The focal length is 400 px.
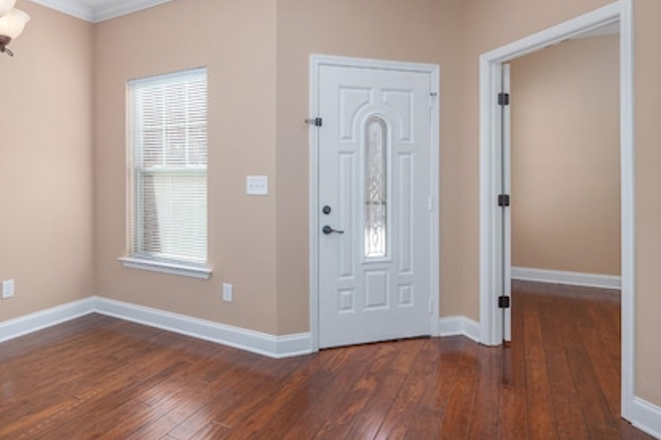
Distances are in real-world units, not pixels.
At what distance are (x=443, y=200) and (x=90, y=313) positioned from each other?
11.0 ft

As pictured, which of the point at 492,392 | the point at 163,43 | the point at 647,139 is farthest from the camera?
the point at 163,43

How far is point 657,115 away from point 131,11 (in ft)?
12.4

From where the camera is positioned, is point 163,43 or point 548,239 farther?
point 548,239

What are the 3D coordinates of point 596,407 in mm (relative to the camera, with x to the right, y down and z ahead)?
(1428, 1007, 2536)

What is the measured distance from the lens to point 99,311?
3.67 m

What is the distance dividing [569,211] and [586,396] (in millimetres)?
2994

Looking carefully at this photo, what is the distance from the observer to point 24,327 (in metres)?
3.10

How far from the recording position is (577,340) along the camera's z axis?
350 centimetres

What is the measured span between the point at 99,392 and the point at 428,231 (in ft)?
8.37

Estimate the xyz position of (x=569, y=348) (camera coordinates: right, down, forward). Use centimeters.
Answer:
(172, 92, 333)

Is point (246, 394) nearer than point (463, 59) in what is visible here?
Yes

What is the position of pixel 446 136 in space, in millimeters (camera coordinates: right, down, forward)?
(891, -689, 3293)

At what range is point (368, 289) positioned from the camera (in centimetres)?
319

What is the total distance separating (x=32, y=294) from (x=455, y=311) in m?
3.51

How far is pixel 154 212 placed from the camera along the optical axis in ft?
11.4

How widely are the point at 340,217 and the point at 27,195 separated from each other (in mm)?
2602

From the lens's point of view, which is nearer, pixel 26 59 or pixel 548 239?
pixel 26 59

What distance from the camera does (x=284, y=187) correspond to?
114 inches

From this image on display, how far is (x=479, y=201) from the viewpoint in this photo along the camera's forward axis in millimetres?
3212

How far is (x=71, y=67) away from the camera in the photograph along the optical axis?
3272 millimetres

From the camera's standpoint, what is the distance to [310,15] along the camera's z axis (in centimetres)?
281

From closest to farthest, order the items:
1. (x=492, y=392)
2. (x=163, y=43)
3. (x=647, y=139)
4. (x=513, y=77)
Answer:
(x=647, y=139), (x=492, y=392), (x=163, y=43), (x=513, y=77)
